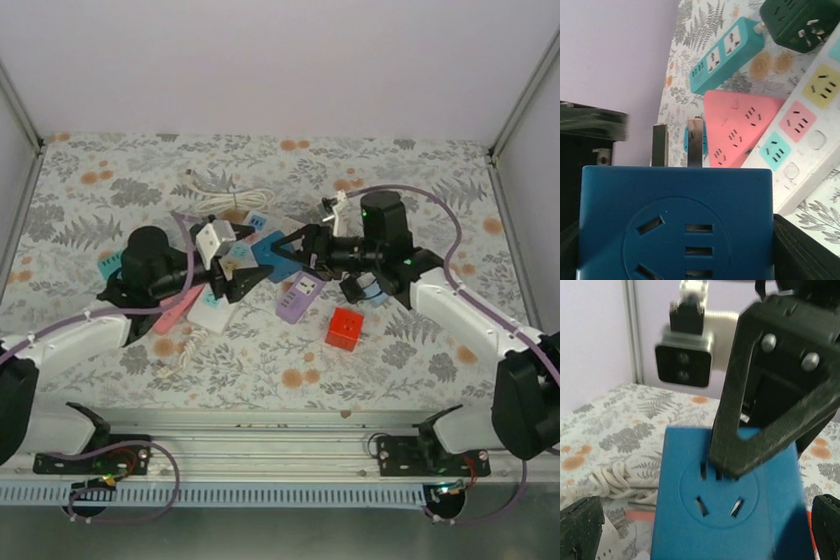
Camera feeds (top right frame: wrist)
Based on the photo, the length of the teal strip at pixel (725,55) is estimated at 15.3 cm.
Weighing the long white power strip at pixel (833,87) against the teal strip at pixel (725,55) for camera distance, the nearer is the long white power strip.
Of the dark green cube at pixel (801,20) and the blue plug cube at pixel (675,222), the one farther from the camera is the dark green cube.
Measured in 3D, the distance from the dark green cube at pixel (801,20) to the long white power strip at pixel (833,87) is 7.6 cm.
